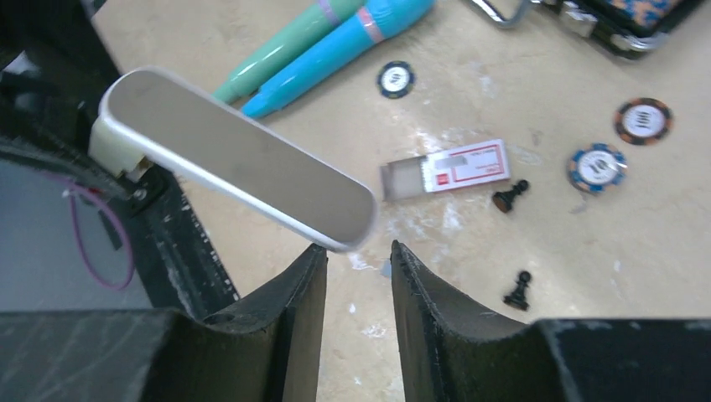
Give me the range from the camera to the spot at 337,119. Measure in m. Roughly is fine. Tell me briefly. In camera coordinates, the spot at 337,119 has a depth of 0.39 meters.
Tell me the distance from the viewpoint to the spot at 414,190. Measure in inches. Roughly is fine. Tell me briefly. The distance between the lens and the spot at 414,190 is 14 inches.
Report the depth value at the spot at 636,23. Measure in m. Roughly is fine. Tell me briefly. In camera coordinates, the spot at 636,23 has a depth of 0.27 meters.
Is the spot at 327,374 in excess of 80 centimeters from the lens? no
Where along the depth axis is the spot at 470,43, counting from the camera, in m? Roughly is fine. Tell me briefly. Relative to the camera, the spot at 470,43 sits at a depth of 0.35 meters.
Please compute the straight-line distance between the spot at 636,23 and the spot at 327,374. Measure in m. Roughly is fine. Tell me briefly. Taking depth into account, the spot at 636,23 and the spot at 327,374 are 0.41 meters apart.
